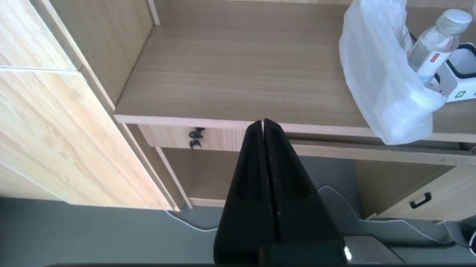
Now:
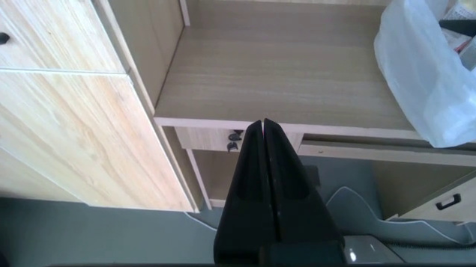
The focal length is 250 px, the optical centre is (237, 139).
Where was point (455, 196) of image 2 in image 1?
[426, 194]
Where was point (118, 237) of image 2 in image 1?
[99, 236]
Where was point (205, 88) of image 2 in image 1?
[167, 86]
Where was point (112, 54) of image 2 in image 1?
[60, 51]
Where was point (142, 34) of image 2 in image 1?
[96, 31]
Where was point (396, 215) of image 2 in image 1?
[375, 213]
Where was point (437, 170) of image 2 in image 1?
[409, 169]
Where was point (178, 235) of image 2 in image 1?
[158, 233]
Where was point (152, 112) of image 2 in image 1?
[112, 109]
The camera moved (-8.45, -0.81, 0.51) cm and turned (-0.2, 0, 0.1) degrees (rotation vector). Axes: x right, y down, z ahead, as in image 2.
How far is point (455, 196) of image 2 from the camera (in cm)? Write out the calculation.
Same point in image 1: (426, 194)
Lens distortion: small
With the camera's turn undone = (426, 194) rotated by (0.2, 0, -0.1) degrees = (426, 193)
Disparity in x = 426 - 455 = -29 px
Pixels from centre = 426 - 237 = 189 px
Depth = (focal length * move right - pixels from centre * move ahead) / disparity = (250 * (-8.45) - 189 * 0.51) / (-29) = (-2112.5 - 96.39) / (-29) = -2208.89 / (-29) = 76.2 cm
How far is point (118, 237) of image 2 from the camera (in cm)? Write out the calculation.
Same point in image 1: (99, 236)
Lens distortion: small
With the camera's turn undone = (99, 236) rotated by (0.2, 0, -0.1) degrees = (99, 235)
Disparity in x = 99 - 118 = -19 px
Pixels from centre = 99 - 237 = -138 px
Depth = (focal length * move right - pixels from centre * move ahead) / disparity = (250 * (-8.45) - (-138) * 0.51) / (-19) = (-2112.5 - (-70.38)) / (-19) = -2042.12 / (-19) = 107.5 cm
